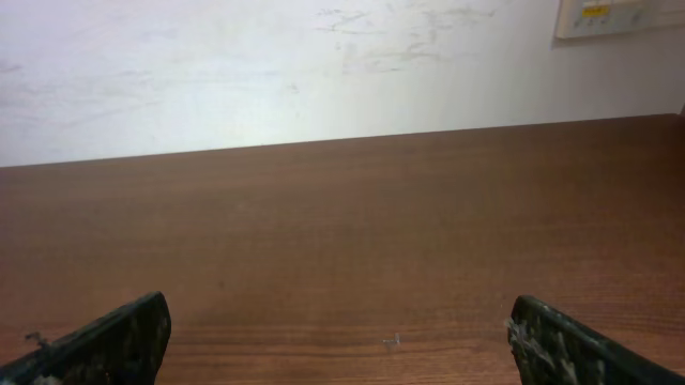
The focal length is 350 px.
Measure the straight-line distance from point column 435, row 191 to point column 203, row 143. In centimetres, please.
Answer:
The distance is about 41.9 centimetres.
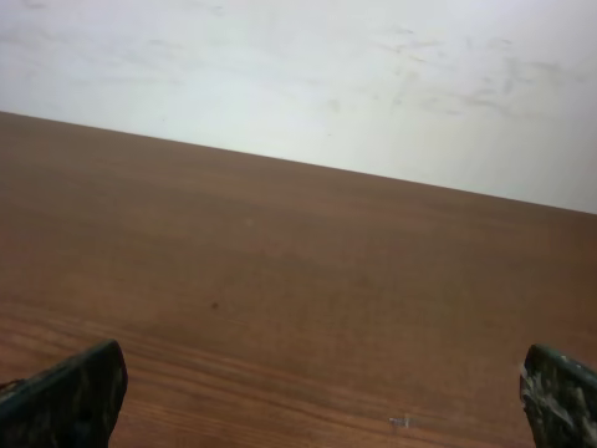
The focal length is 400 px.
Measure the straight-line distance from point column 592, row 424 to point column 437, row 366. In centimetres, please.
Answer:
The distance is about 25.9 centimetres.
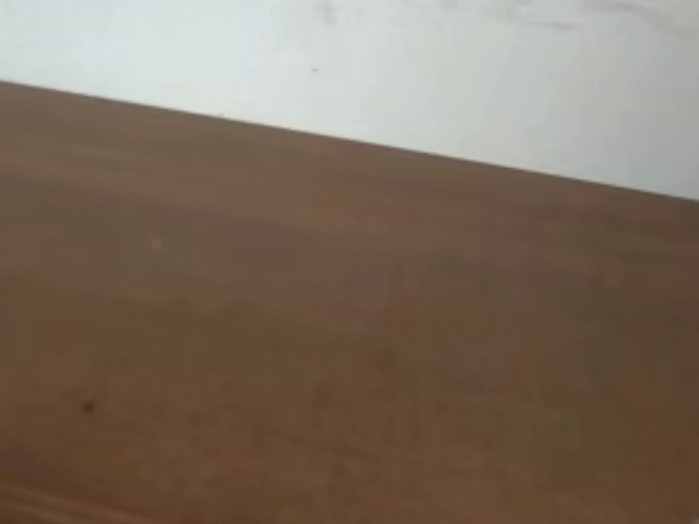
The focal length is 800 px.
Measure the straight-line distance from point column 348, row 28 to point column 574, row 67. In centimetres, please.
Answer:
The distance is about 16.6 centimetres.
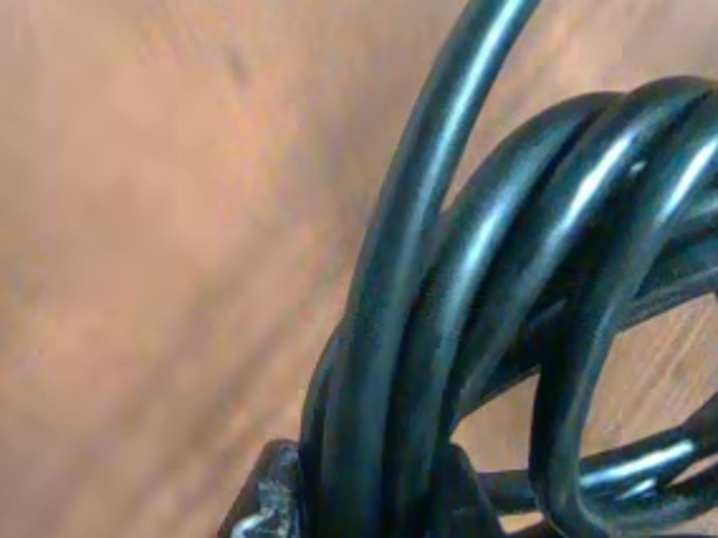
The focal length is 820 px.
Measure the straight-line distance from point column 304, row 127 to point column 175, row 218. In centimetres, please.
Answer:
The distance is about 4.8 centimetres.
